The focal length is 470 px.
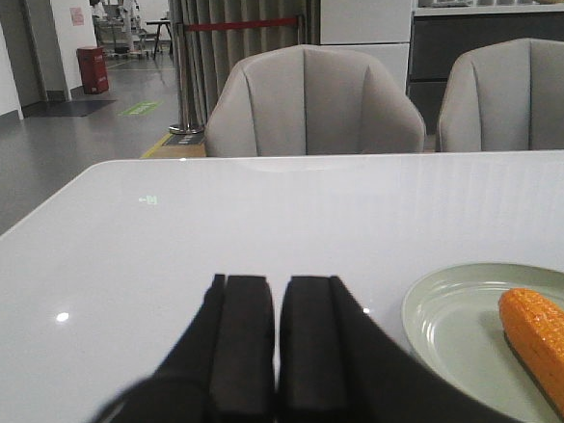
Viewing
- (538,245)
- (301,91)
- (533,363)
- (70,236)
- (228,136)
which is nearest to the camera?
(533,363)

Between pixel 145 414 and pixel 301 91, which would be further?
pixel 301 91

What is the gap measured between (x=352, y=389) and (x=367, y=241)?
19.44 inches

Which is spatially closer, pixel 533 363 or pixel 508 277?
pixel 533 363

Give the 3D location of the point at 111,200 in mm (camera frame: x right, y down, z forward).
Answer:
(-253, -16, 702)

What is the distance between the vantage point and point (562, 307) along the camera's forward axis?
0.41m

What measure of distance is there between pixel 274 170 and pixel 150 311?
0.42 m

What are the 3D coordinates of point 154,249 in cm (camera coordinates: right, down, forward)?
(-15.1, 4.4, 56.1)

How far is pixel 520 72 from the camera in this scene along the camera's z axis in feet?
3.67

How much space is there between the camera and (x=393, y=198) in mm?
681

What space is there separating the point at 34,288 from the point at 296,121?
767mm

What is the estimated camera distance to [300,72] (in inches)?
44.58

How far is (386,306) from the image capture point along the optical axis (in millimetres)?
440

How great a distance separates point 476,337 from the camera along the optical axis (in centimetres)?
38.2

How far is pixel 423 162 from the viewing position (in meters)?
0.82

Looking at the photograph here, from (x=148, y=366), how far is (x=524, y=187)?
1.918ft

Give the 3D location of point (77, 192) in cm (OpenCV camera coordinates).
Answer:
(-31.9, -3.0, 73.9)

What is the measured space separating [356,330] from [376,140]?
3.397ft

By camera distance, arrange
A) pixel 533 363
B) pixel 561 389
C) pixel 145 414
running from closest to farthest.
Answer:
pixel 145 414, pixel 561 389, pixel 533 363

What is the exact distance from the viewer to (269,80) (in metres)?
1.10

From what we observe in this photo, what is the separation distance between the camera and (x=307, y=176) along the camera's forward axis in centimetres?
77.4

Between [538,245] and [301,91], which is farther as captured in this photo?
[301,91]

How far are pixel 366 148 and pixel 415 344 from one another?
79.9cm
